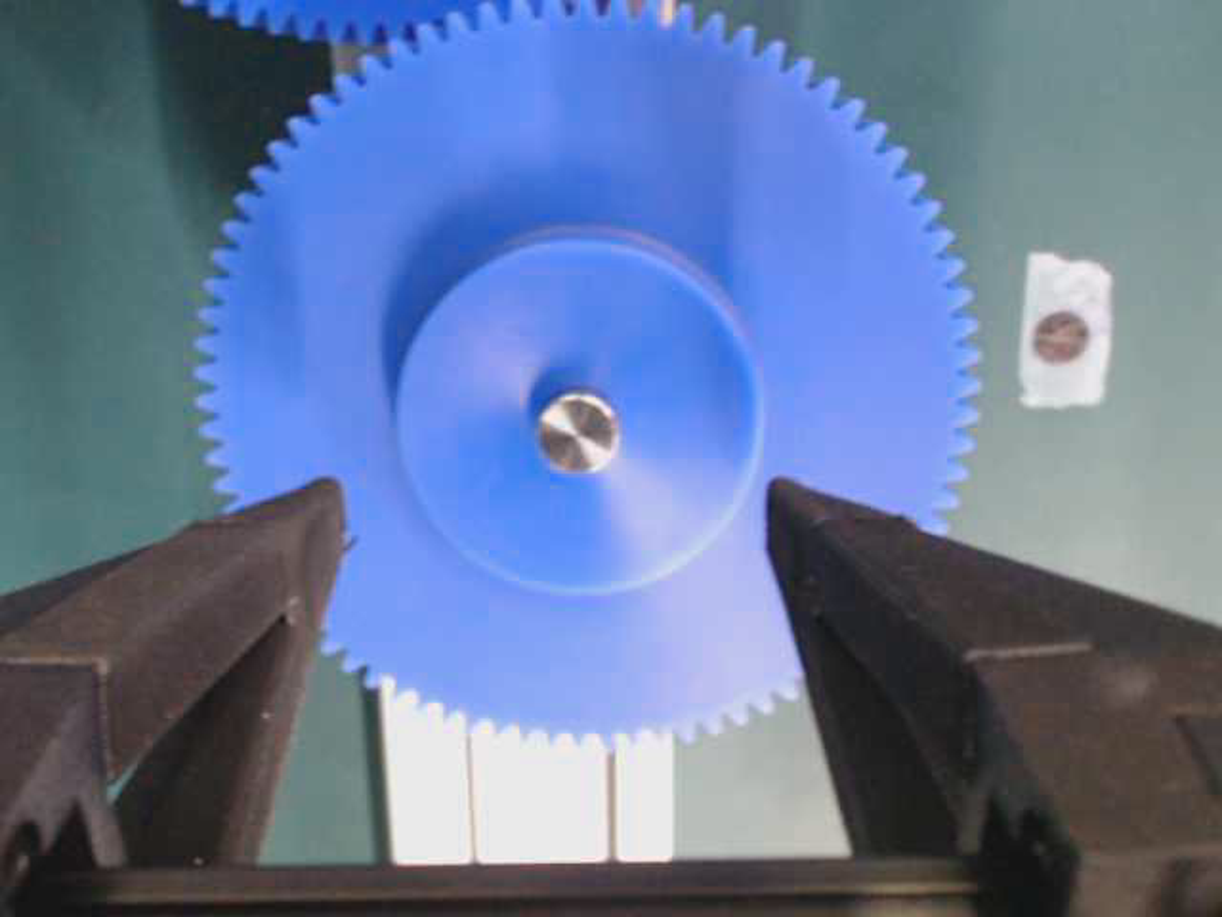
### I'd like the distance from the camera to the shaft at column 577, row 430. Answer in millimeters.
around 176 millimeters

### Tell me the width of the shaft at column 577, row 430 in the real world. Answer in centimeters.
around 1.2 centimeters

